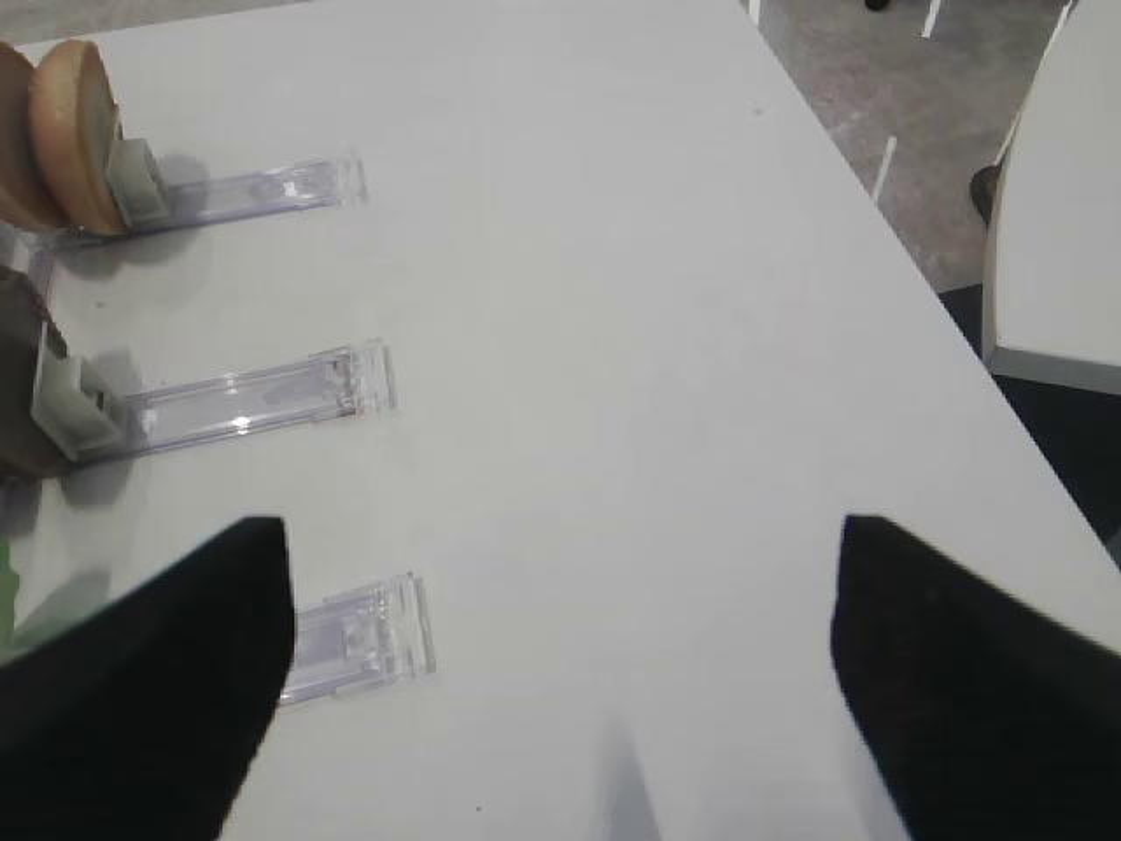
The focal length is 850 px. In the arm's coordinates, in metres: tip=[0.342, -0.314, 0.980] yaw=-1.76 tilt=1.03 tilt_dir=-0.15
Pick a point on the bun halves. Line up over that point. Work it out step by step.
Bun halves: pixel (70, 114)
Going straight down, the gripper lands at: (592, 830)
Offset right in the picture ≈ -0.213 m
Offset up in the picture ≈ 0.260 m
Picture right, in the arm's axes = (cos(yaw), sin(yaw)) = (cos(-1.76), sin(-1.76)) = (-0.188, -0.982)
Picture up, in the arm's axes = (-sin(yaw), cos(yaw)) = (0.982, -0.188)
Move = offset right × picture right + offset up × picture up = -0.213 × (-0.188, -0.982) + 0.260 × (0.982, -0.188) = (0.295, 0.160) m
New position = tip + move = (0.342, -0.314) + (0.295, 0.160) = (0.637, -0.154) m
Distance to move = √(0.295² + 0.160²) = 0.336 m
Lined up before moving (within 0.02 m)? 0.336 ≥ 0.02, so no
